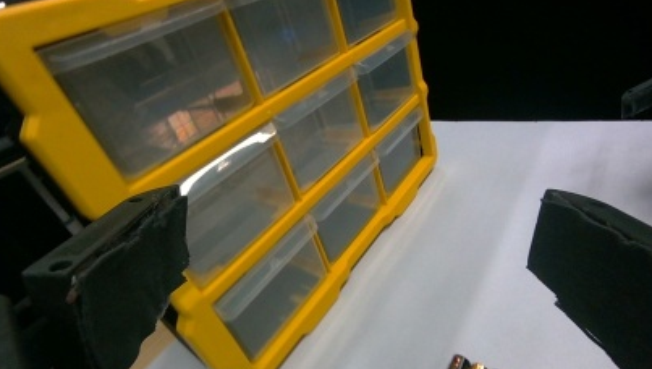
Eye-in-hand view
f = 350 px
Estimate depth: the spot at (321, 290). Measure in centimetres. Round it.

36 cm

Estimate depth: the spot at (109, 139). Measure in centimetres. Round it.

20 cm

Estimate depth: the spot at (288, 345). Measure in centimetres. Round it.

32 cm

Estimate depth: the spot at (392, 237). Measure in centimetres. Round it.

43 cm

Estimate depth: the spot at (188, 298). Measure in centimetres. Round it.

24 cm

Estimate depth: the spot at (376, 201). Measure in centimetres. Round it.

43 cm

